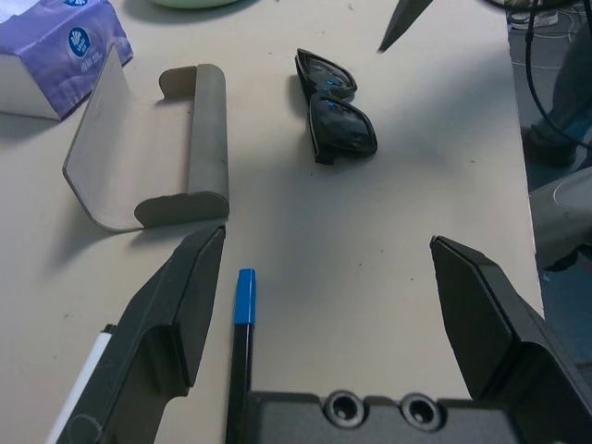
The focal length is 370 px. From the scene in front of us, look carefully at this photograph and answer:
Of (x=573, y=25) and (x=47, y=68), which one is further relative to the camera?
(x=573, y=25)

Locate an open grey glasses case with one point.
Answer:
(211, 139)

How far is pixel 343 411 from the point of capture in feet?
0.20

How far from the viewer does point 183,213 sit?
238 millimetres

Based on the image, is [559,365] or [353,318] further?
[353,318]

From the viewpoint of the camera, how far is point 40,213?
262 millimetres

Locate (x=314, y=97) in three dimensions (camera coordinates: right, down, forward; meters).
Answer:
(0.016, -0.102, 0.295)

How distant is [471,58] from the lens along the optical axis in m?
0.36

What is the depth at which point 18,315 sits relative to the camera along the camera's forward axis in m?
0.21

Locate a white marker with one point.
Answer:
(81,383)

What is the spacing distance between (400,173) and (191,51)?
0.916 ft

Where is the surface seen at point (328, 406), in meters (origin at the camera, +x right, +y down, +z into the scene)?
(0.005, 0.030, 0.059)

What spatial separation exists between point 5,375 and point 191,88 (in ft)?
0.84

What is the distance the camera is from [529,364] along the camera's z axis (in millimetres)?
79

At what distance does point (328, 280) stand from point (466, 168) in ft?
0.45

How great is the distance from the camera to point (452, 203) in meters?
0.24

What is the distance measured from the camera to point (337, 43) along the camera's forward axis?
390mm

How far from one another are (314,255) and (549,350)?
0.15m

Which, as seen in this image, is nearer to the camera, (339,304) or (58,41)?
(339,304)
